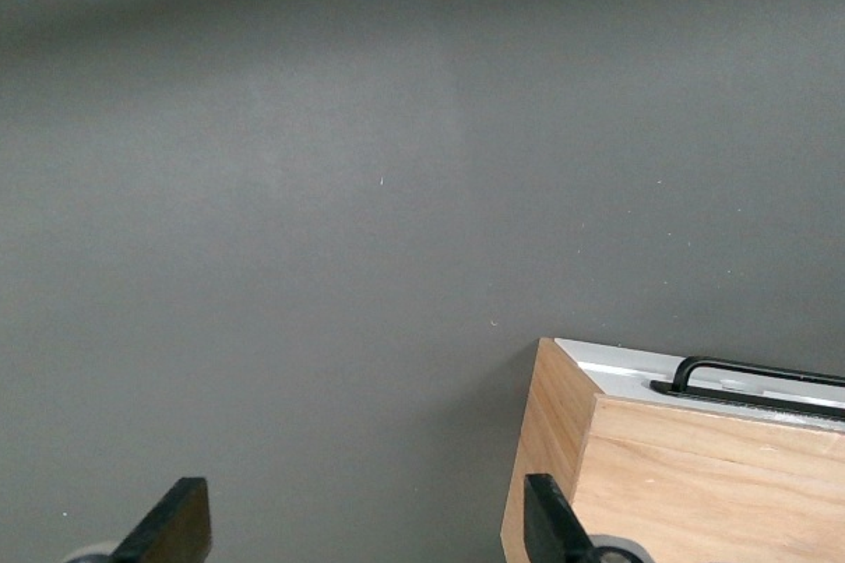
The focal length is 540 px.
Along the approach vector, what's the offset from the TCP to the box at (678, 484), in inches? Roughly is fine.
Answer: roughly 10 inches
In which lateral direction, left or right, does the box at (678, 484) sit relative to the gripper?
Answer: right
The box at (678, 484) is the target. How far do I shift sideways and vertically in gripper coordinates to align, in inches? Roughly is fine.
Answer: right by 9 inches, then down by 4 inches
